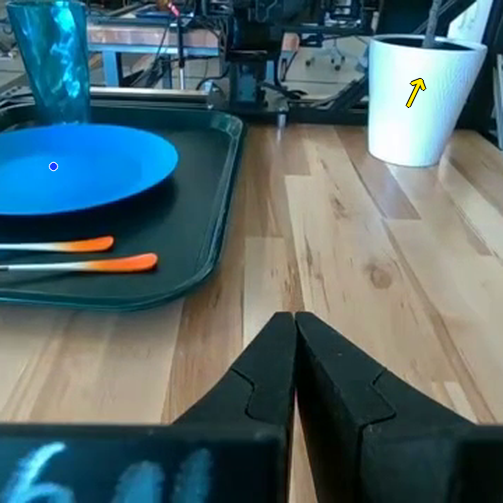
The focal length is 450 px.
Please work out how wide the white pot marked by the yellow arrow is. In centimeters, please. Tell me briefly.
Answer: Somewhere near 11.0 cm.
